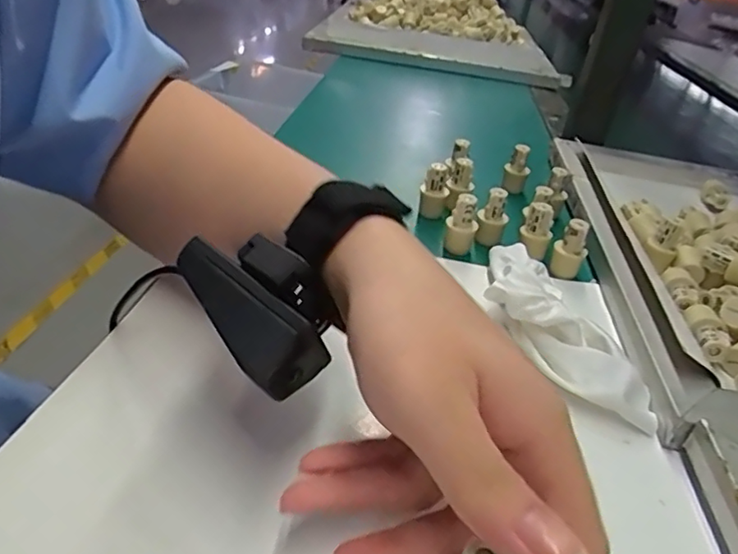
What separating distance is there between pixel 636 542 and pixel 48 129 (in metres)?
0.325

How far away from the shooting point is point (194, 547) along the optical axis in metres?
0.214

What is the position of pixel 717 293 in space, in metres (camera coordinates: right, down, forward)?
(0.234, 0.011, 0.376)

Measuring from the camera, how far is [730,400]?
0.943ft

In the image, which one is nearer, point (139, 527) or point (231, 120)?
point (139, 527)

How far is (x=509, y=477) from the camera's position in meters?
0.163

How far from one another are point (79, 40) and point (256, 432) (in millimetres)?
196

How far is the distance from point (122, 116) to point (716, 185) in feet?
1.823

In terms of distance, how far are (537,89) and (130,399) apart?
82.8 cm

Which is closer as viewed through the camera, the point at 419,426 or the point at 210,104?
the point at 419,426

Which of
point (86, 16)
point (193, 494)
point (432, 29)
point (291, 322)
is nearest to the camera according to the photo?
point (291, 322)

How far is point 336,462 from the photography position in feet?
0.713

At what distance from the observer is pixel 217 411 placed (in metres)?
0.274

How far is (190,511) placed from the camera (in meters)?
0.226

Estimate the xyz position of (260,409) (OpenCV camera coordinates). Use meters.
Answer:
(-0.051, 0.063, 0.276)

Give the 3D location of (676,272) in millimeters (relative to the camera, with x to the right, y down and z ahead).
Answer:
(217, -3, 395)

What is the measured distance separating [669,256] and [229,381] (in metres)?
0.329

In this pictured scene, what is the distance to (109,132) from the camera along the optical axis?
11.36 inches

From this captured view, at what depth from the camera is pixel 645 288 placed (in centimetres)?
35.1

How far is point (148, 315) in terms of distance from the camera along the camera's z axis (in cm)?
32.6

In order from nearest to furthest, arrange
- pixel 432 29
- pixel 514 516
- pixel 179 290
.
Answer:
pixel 514 516
pixel 179 290
pixel 432 29

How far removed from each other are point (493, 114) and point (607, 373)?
2.341 ft

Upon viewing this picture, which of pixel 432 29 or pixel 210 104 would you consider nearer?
pixel 210 104
